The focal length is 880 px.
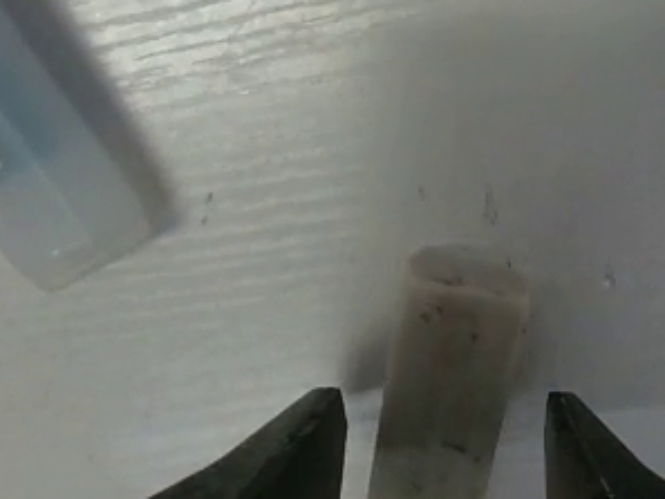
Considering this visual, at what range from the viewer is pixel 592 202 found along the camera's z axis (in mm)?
135

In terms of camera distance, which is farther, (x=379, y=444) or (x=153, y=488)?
(x=153, y=488)

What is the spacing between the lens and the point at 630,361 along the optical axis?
143mm

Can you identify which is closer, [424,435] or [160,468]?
[424,435]

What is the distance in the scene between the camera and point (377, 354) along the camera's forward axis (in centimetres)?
15.2

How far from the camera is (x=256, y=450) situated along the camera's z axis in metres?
0.115

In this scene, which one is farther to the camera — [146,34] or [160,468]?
[160,468]

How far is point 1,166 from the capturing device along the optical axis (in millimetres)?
142

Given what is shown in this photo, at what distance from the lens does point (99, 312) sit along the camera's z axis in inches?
6.34

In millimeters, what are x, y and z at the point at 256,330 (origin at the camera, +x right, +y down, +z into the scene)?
(-13, 14, 156)

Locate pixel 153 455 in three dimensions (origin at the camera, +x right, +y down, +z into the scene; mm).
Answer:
(-33, 39, 170)

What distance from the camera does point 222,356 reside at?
0.159 meters

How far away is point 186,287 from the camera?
156mm

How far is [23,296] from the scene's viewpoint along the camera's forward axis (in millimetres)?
163

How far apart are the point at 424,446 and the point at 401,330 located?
21 millimetres

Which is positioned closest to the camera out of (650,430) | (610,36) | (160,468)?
(610,36)

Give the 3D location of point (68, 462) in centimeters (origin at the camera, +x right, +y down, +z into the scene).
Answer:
(-5.0, 4.1, 17.4)

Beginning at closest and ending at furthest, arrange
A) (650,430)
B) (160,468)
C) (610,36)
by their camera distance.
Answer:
(610,36)
(650,430)
(160,468)

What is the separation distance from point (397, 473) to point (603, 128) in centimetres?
6.8

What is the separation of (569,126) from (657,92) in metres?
0.014

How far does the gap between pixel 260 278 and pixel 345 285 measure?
0.015 metres

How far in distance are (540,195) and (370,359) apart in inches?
1.63

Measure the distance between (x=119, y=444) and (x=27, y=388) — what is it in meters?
0.019
